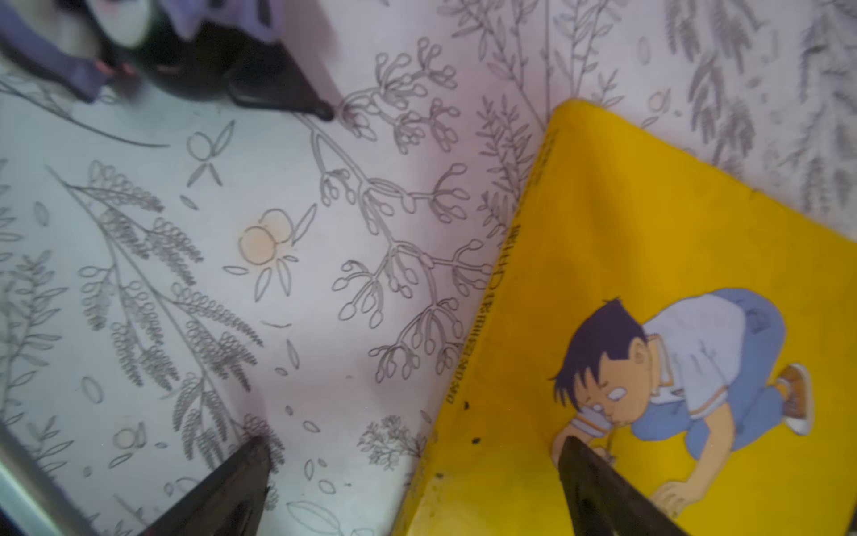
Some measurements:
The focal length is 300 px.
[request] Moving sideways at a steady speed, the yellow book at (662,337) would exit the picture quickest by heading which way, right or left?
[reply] Right.
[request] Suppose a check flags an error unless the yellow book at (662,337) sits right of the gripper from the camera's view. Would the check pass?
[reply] Yes.
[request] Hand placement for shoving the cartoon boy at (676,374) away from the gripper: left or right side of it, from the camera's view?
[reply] Left.
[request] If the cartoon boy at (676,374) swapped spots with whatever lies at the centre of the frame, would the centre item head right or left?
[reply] Right.
